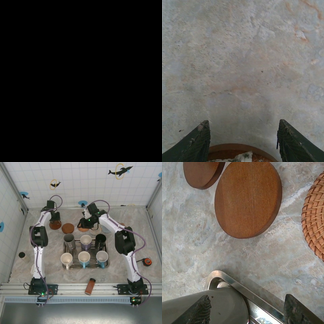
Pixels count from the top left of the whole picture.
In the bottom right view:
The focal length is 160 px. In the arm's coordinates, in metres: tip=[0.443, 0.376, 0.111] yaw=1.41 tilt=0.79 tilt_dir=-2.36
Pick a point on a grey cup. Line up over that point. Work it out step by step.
Grey cup: at (229, 309)
Going straight down, the gripper lands at: (303, 275)
Offset right in the picture ≈ -0.080 m
Offset up in the picture ≈ -0.048 m
Picture right, in the arm's axes = (cos(yaw), sin(yaw)) = (cos(1.41), sin(1.41)) = (0.160, 0.987)
Picture up, in the arm's axes = (-sin(yaw), cos(yaw)) = (-0.987, 0.160)
Move = offset right × picture right + offset up × picture up = -0.080 × (0.160, 0.987) + (-0.048) × (-0.987, 0.160) = (0.035, -0.087) m
Target = tip + move = (0.443, 0.376) + (0.035, -0.087) = (0.478, 0.289) m
Length of the move = √(0.035² + (-0.087)²) = 0.094 m
Lined up already (within 0.02 m)? 0.094 ≥ 0.02, so no
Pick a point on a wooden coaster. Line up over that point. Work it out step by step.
Wooden coaster: at (248, 194)
Going straight down, the gripper lands at: (303, 275)
Offset right in the picture ≈ -0.066 m
Offset up in the picture ≈ 0.099 m
Picture right, in the arm's axes = (cos(yaw), sin(yaw)) = (cos(1.41), sin(1.41)) = (0.160, 0.987)
Picture up, in the arm's axes = (-sin(yaw), cos(yaw)) = (-0.987, 0.160)
Move = offset right × picture right + offset up × picture up = -0.066 × (0.160, 0.987) + 0.099 × (-0.987, 0.160) = (-0.108, -0.049) m
Target = tip + move = (0.443, 0.376) + (-0.108, -0.049) = (0.335, 0.327) m
Length of the move = √((-0.108)² + (-0.049)²) = 0.119 m
Lined up already (within 0.02 m)? 0.119 ≥ 0.02, so no
